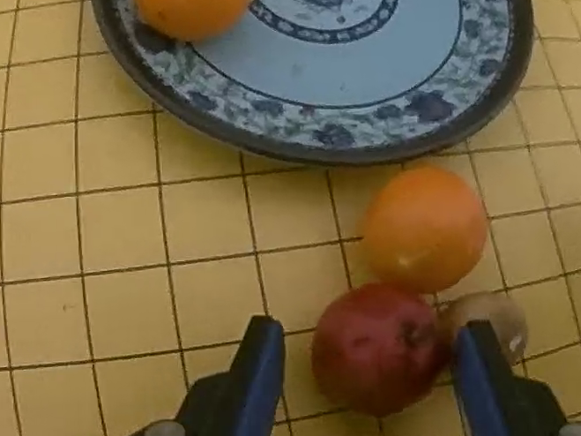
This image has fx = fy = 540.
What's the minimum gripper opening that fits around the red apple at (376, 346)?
Approximately 30mm.
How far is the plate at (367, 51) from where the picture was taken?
Approximately 167mm.
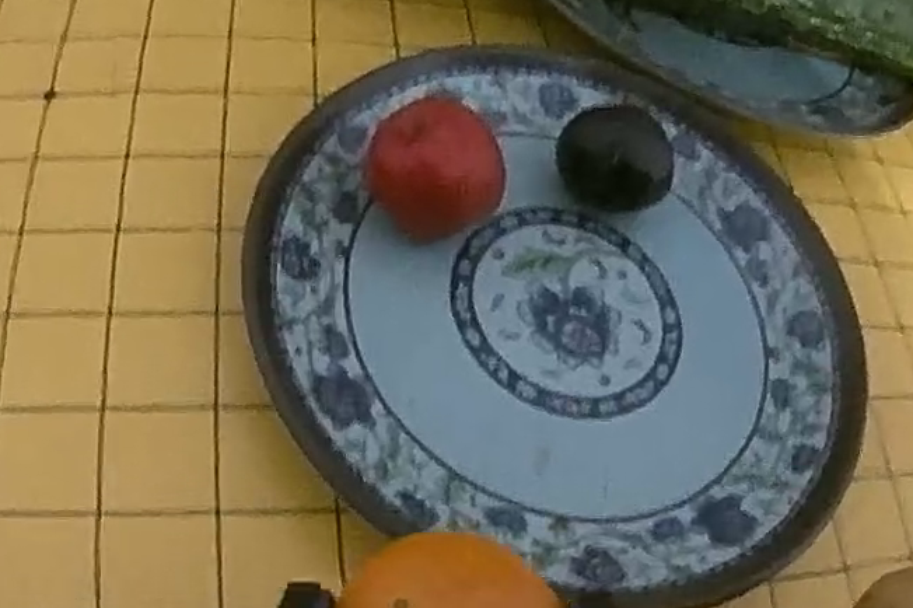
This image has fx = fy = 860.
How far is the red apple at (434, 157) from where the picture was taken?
Approximately 173mm.
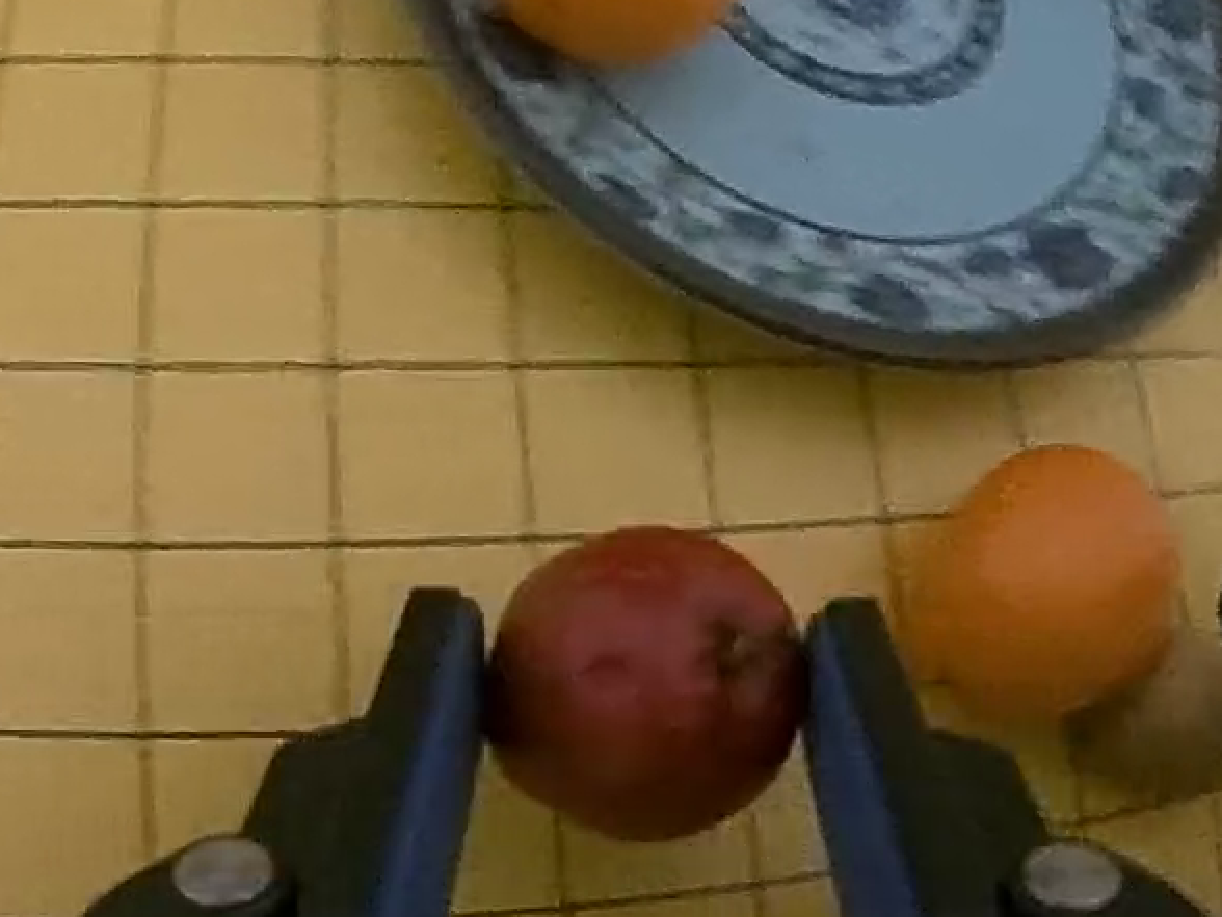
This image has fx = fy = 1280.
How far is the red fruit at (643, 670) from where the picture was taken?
Approximately 109mm.
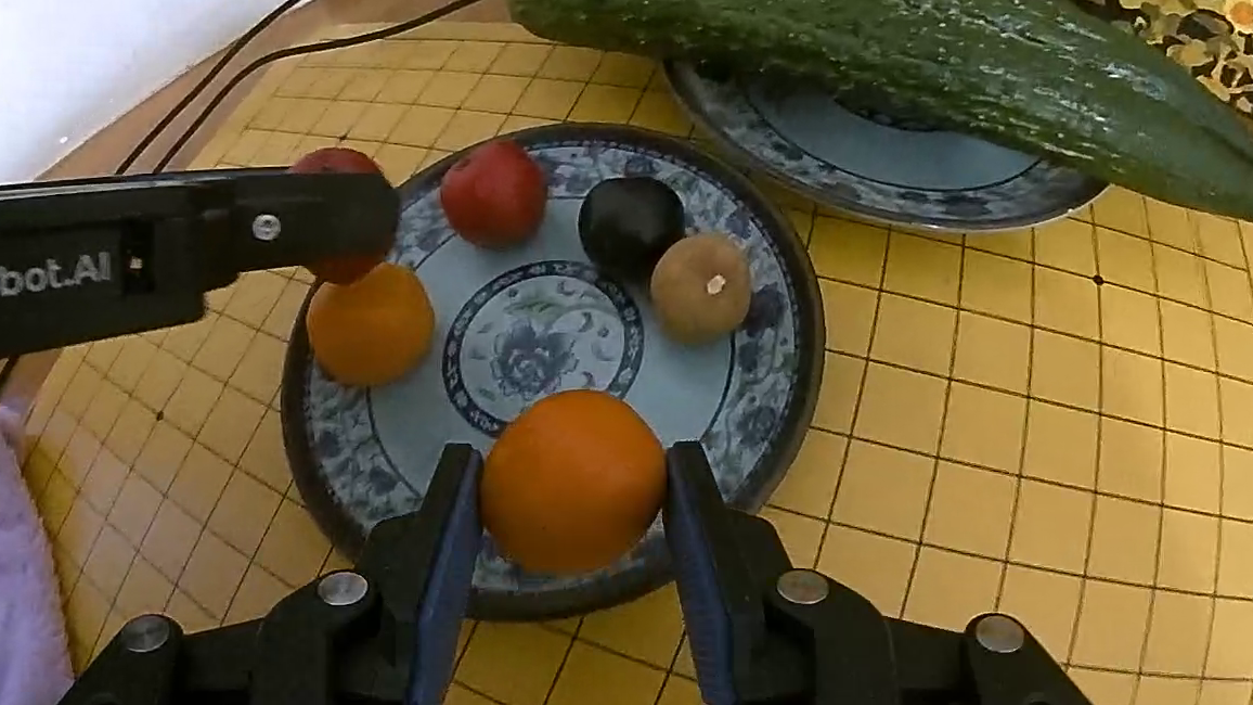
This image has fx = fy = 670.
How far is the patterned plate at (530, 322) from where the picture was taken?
Approximately 187mm.
